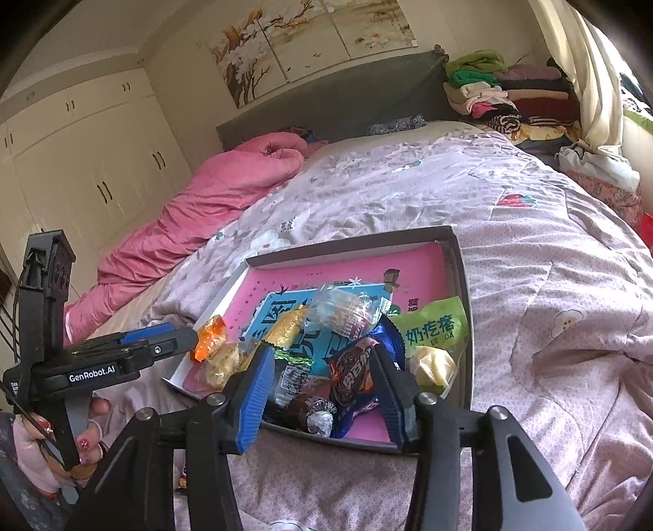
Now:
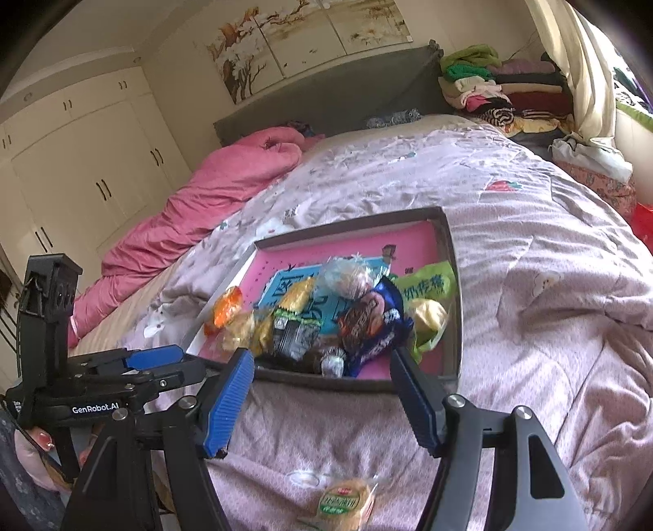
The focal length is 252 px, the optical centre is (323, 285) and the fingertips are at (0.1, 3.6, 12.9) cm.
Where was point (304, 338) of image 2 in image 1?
[291, 381]
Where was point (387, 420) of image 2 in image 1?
[379, 483]
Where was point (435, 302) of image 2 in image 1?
[443, 351]
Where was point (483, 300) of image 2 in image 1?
[497, 342]
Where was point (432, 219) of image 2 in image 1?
[441, 241]
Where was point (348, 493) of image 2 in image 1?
out of view
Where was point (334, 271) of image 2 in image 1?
[327, 304]
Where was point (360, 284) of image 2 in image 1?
[357, 320]
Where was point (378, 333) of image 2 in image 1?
[373, 390]
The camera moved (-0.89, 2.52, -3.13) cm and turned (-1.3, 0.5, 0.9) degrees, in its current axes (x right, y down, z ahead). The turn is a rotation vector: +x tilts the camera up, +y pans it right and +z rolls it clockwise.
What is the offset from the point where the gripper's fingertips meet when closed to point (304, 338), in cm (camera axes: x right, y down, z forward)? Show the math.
Same point in image 1: (291, 381)
Lens distortion: too large to triangulate
Estimated depth ≈ 22.1 cm
Right of the camera = (x − centre x) × depth / focal length = (304 − 323) × 22.1 / 252 = -1.7 cm
Down from the camera = (y − centre y) × depth / focal length = (338 − 285) × 22.1 / 252 = 4.6 cm
Offset = (right, down, depth) − fingertips = (-1.7, 4.6, 22.1) − (0.1, 3.6, 12.9) = (-1.8, 1.0, 9.2) cm
Between the fingers? no
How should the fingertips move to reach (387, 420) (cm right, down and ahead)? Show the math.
Same point in image 1: (379, 483)
Lens distortion: too large to triangulate
Estimated depth ≈ 15.2 cm
Right of the camera ≈ 4.4 cm
Down from the camera ≈ 9.3 cm
Offset = (right, down, depth) − fingertips = (4.4, 9.3, 15.2) − (0.1, 3.6, 12.9) = (4.3, 5.7, 2.3) cm
Between the fingers? no
